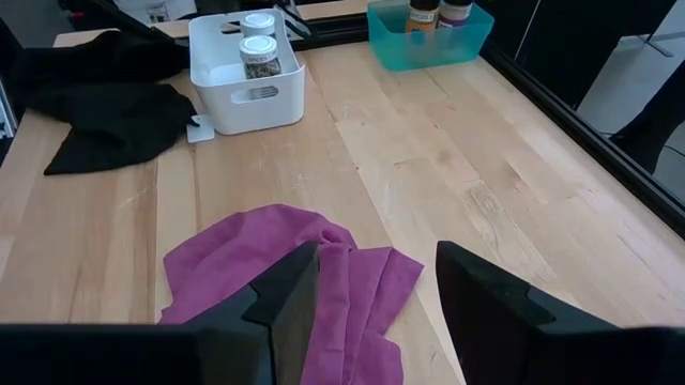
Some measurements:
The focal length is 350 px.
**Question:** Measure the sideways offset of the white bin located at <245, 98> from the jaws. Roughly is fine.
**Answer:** left by 14 centimetres

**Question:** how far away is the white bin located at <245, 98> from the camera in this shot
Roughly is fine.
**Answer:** approx. 43 centimetres

